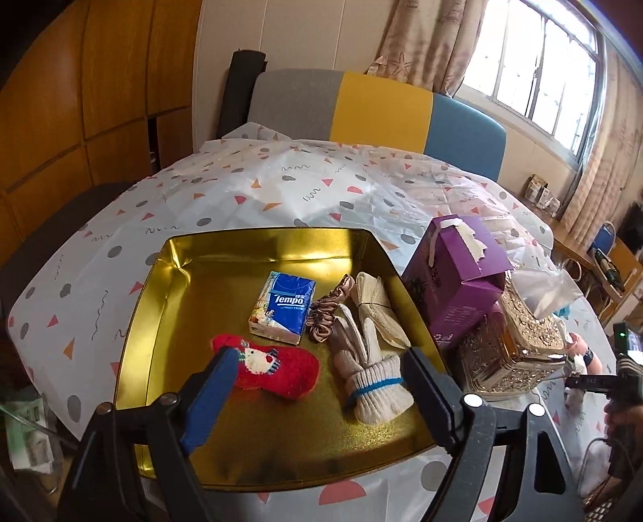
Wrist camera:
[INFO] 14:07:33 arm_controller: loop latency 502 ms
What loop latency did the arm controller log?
The logged loop latency was 502 ms.
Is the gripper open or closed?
It is open.
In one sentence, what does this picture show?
A black robot gripper is reaching over a gold tray of small items on a table covered with a patterned cloth.
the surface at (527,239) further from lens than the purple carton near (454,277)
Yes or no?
Yes
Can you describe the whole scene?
A gold tray holding a tissue pack, bundled cords and a red fuzzy item sits on a cloth with colourful shapes, with a purple box and an ornate metallic box beside it. Behind the table are a grey, yellow and blue padded backrest and a bright window with curtains. Black gripper fingers reach in from the bottom of the view.
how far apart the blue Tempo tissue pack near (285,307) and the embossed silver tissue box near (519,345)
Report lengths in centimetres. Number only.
23.3
